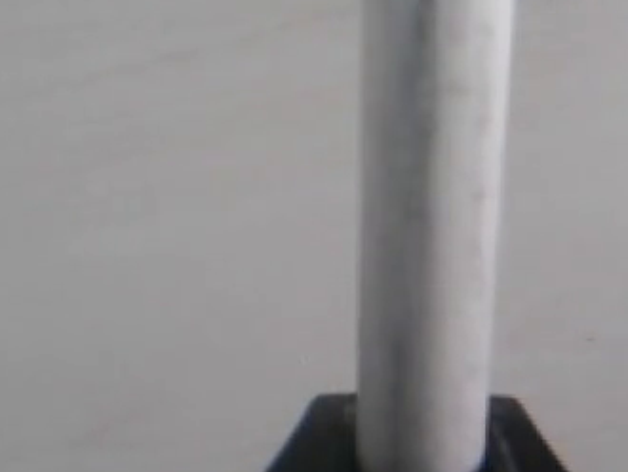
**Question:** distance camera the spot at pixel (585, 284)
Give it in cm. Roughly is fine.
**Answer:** I'd say 33 cm.

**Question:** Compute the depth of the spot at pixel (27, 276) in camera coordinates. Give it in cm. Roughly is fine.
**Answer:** The camera is 30 cm from the spot at pixel (27, 276).

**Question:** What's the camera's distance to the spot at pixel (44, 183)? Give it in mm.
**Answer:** 302 mm from the camera.

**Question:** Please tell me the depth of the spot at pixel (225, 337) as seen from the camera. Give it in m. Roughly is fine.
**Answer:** I'd estimate 0.31 m.

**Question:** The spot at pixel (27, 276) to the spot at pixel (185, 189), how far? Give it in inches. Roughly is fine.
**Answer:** It's about 2 in.

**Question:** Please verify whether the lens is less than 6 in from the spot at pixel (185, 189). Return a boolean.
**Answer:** false

